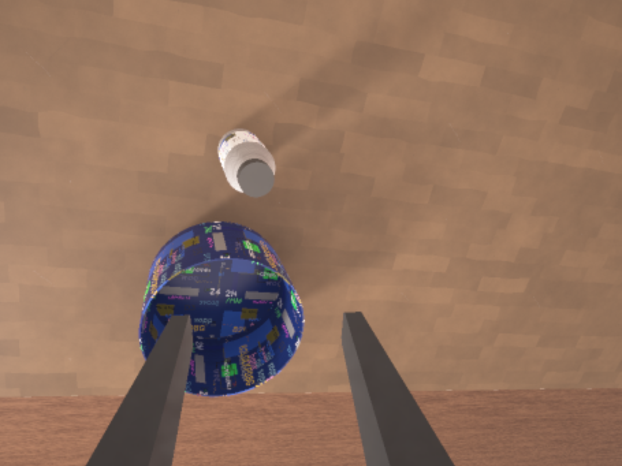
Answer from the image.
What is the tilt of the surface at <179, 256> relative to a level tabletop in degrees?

89 degrees

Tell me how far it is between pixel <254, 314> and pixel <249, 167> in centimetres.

24.6 cm

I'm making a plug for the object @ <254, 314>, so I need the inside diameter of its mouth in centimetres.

15.8 cm

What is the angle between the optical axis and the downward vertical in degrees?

28 degrees

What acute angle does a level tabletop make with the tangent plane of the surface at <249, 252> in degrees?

89 degrees

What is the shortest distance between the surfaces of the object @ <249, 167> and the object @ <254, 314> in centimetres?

5.7 cm

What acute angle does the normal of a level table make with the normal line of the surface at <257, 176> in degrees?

0 degrees

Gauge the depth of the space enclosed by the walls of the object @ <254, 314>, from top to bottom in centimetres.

9.7 cm

